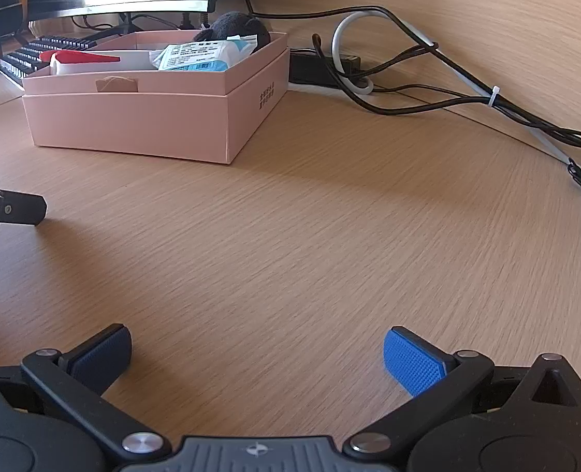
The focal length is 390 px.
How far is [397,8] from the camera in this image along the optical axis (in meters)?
0.385

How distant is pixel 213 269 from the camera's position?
0.189m

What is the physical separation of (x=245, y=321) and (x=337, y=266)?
58mm

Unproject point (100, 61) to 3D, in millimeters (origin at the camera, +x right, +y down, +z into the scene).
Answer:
(-170, -161, 298)

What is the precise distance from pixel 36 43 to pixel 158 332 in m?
0.734

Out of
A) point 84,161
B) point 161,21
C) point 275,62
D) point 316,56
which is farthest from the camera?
point 161,21

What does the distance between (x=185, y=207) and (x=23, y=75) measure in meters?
0.441

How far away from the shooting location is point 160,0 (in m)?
0.436

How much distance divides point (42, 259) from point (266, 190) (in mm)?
145

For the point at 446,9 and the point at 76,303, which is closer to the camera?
the point at 76,303

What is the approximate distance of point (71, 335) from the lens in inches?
5.86

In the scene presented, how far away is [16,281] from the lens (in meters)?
0.169

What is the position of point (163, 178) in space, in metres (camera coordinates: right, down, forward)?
(-0.086, -0.040, 0.254)

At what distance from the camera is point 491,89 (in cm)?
33.1

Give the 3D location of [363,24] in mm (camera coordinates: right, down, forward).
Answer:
(94, -261, 423)

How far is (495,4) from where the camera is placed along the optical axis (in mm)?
309

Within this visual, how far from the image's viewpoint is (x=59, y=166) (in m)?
0.267

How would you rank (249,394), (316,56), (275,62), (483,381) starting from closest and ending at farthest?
(483,381) → (249,394) → (275,62) → (316,56)

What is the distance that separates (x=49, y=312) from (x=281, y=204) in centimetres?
14.7

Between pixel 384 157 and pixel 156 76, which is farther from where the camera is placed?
pixel 384 157

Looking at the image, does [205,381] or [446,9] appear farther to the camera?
[446,9]

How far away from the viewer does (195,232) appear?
211 millimetres

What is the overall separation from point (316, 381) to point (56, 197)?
8.26 inches
